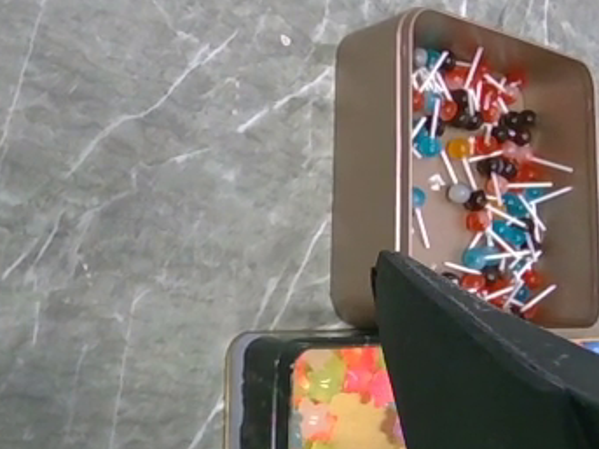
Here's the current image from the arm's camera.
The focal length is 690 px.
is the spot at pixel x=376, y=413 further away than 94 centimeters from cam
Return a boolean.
False
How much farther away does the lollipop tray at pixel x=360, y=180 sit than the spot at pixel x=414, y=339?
Estimated 27.3 centimeters.
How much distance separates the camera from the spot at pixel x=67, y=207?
The depth is 31.6 centimeters.
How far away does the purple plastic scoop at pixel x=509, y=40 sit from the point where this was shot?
The camera can't see the purple plastic scoop from here.
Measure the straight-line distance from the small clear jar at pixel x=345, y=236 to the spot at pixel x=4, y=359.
I can't tell, because I don't see any small clear jar.
